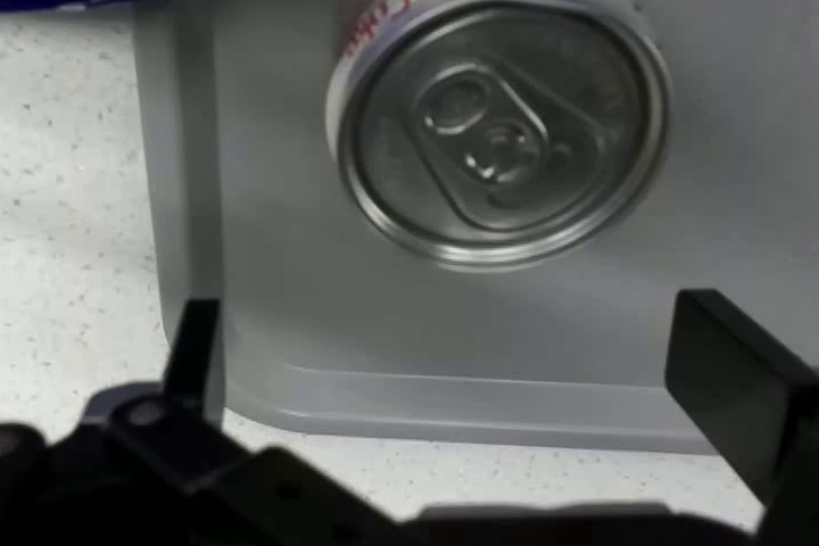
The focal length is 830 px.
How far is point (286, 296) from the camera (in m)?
0.297
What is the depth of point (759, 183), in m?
0.260
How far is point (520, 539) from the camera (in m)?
0.089
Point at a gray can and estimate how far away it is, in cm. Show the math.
Position in the image: (497, 88)
Edges: (339, 51), (655, 51)
Apparent size = 655 − 339 = 316 px
True size ≈ 4.9 cm
Depth = focal length × true size / apparent size = 830 × 4.9 / 316 = 12.9 cm
